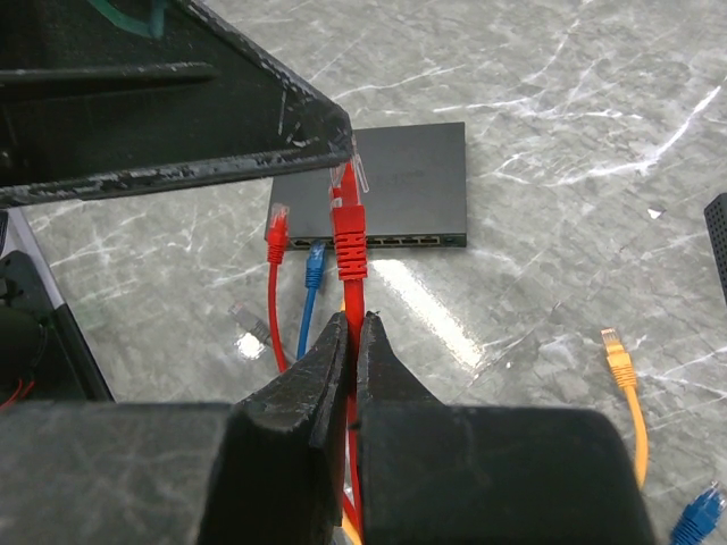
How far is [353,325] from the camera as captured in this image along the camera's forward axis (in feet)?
0.43

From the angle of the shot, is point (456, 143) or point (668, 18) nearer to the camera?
point (456, 143)

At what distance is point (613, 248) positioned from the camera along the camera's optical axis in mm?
326

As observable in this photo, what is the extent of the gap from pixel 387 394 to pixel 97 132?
0.08 metres

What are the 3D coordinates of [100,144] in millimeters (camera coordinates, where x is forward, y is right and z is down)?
(98, -60, -28)

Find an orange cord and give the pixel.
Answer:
(621, 386)

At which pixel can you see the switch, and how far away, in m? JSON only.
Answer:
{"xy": [392, 177], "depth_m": 0.352}

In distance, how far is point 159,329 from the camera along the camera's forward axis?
14.72 inches

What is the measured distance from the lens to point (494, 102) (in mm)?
389

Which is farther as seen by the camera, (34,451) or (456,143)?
(456,143)

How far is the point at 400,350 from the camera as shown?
1.080 ft

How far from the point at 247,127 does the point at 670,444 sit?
12.23 inches

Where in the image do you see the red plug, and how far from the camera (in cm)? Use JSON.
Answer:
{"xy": [349, 234], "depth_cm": 13.0}

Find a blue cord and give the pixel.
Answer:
(699, 511)

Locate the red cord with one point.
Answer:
[354, 301]

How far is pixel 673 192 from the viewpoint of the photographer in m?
0.33

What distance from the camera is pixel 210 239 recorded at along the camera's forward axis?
0.40 meters

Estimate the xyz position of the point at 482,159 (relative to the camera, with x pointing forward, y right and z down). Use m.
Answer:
(0.372, 0.092, -0.092)

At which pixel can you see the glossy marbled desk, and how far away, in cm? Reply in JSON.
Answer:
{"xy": [546, 295], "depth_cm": 32.3}

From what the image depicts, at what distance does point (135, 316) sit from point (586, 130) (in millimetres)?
410

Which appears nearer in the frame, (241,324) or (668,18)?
(241,324)

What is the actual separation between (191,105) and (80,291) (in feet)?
1.25

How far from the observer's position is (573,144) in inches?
14.21
